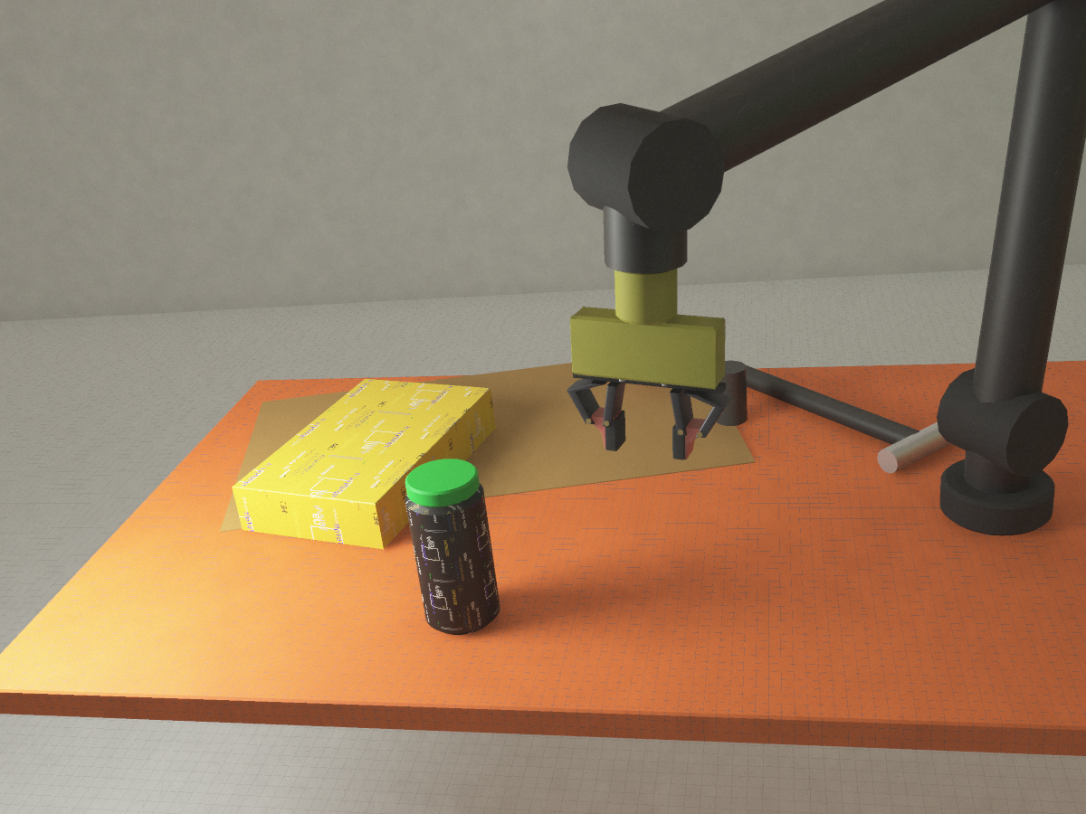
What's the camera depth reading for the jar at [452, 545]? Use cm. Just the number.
100

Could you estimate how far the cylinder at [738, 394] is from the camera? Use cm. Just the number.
135

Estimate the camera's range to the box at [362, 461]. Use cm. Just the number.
126

